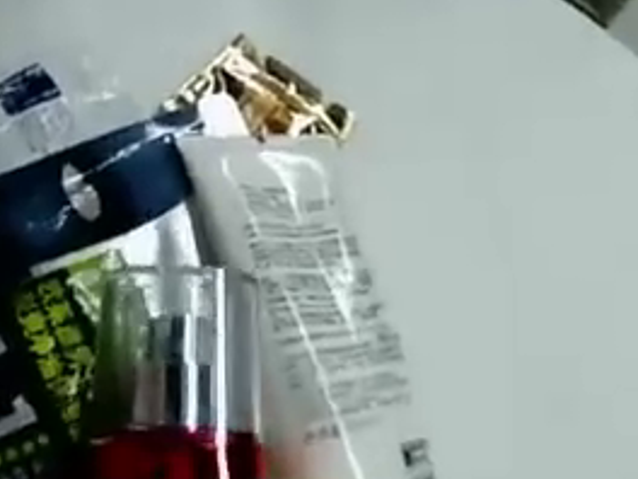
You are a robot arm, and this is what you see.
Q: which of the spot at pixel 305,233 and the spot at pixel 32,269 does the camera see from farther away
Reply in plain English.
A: It would be the spot at pixel 305,233.
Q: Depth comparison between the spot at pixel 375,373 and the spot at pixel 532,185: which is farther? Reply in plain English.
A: The spot at pixel 532,185, it's more distant.
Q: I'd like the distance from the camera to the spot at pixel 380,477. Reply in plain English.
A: Estimated at 11.8 centimetres.
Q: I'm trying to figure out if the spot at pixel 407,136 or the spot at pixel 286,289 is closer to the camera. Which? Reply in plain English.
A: The spot at pixel 286,289 is nearer.
